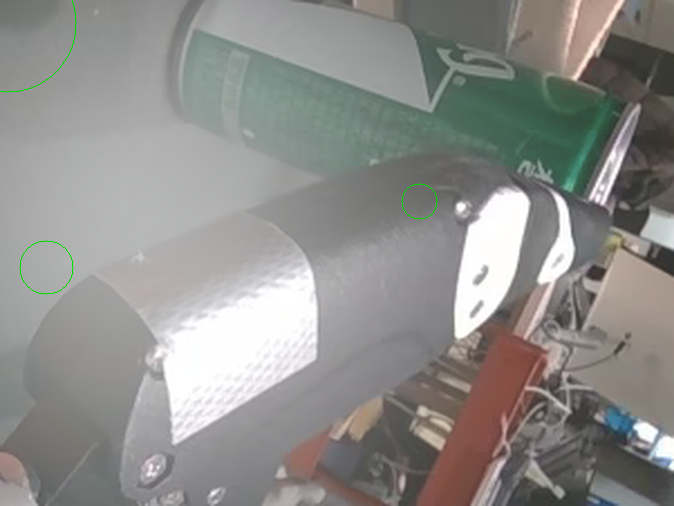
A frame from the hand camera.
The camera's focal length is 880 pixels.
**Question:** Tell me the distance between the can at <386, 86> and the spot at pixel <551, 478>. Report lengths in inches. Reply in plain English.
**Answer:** Somewhere around 71.3 inches.

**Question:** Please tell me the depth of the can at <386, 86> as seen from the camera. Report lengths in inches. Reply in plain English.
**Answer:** 9.5 inches.

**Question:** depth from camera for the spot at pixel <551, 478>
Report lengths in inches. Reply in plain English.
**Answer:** About 75.3 inches from the camera.

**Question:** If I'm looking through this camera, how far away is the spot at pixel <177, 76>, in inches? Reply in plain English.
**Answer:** I'd say 10.5 inches.

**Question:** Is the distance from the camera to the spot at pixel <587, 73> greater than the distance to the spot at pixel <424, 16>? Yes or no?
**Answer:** yes

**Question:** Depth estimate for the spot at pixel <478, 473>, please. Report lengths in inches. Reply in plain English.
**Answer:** 59.9 inches or so.

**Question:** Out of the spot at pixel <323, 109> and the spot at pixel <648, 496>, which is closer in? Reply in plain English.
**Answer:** The spot at pixel <323, 109> is nearer the lens.

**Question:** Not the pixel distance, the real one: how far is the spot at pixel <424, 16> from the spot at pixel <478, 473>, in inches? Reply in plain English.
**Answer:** I get 50.4 inches.

